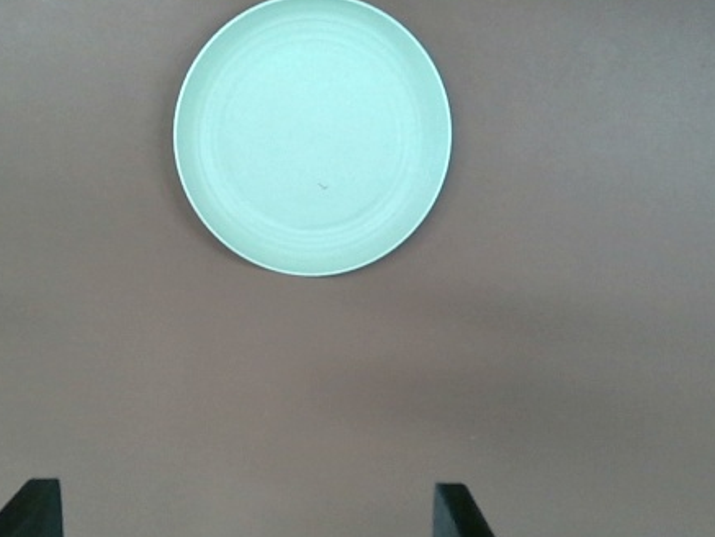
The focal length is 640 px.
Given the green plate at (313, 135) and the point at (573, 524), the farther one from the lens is the point at (573, 524).
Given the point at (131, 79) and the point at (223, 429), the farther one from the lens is the point at (223, 429).
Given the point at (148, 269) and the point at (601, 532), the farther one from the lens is the point at (601, 532).
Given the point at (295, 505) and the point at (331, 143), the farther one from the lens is the point at (295, 505).
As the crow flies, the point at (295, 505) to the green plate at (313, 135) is 14.0 inches.
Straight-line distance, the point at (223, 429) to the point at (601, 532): 15.5 inches.
